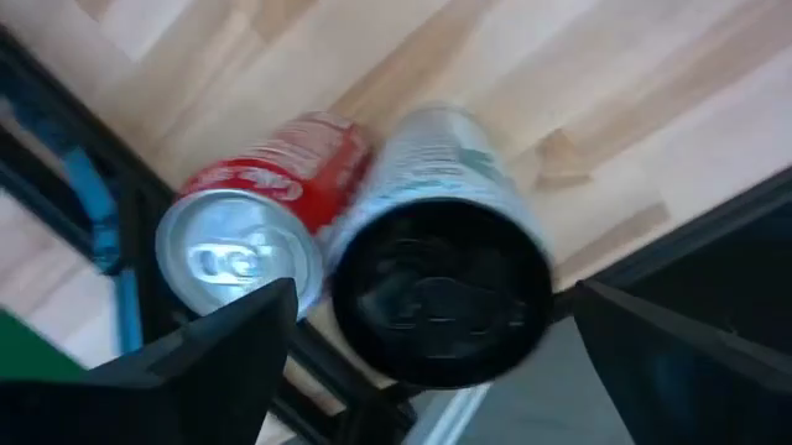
Q1. With the camera's rightward direction counted as positive, is the sideways correction the gripper needs to line up with the red can at (251, 211) negative or positive?
a: positive
b: negative
A1. b

Q2. If the camera were rotated 180 degrees about its viewing axis, would the red can at (251, 211) appear to the right of the gripper?
a: no
b: yes
A2. b

